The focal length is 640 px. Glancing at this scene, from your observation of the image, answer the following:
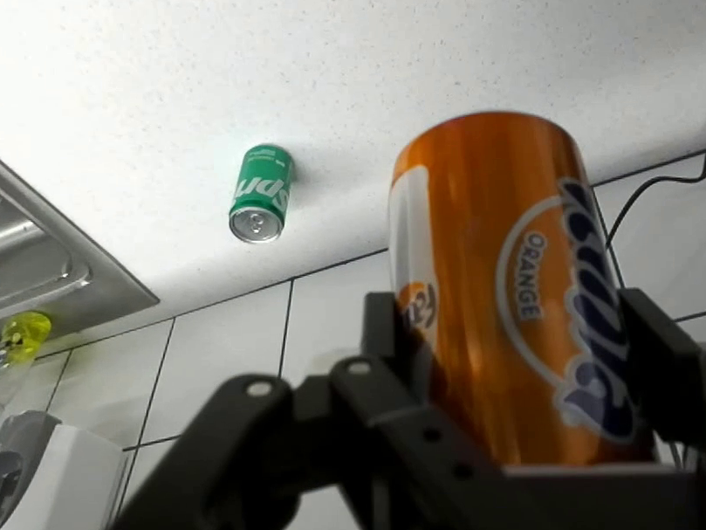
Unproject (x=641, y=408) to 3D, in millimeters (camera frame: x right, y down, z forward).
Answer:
(60, 30, 131)

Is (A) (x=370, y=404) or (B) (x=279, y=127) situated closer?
(A) (x=370, y=404)

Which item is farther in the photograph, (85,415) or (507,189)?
(85,415)

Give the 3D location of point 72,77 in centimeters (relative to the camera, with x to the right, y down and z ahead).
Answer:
(-27.8, -18.7, 65.2)

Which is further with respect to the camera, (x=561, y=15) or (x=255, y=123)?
(x=255, y=123)

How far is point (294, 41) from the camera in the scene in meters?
0.604

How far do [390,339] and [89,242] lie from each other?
77.3cm

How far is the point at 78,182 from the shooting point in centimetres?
75.8

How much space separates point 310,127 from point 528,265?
1.849 feet

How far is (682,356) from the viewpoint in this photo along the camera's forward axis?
127 mm

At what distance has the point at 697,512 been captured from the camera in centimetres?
8.7

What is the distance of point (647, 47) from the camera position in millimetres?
586

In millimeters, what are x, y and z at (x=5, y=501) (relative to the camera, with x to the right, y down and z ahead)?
(-371, 254, 706)

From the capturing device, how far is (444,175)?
15.7cm

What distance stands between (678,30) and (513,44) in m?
0.149

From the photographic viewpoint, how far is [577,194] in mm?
154

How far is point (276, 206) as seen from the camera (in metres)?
0.640

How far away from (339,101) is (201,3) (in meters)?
0.156

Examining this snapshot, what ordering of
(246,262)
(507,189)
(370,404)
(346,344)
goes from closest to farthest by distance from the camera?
1. (370,404)
2. (507,189)
3. (346,344)
4. (246,262)

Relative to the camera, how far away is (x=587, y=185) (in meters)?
0.163

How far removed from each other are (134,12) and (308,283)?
1.223ft

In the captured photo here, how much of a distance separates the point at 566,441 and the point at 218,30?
0.569m

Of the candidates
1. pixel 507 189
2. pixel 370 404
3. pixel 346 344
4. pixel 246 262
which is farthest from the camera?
pixel 246 262
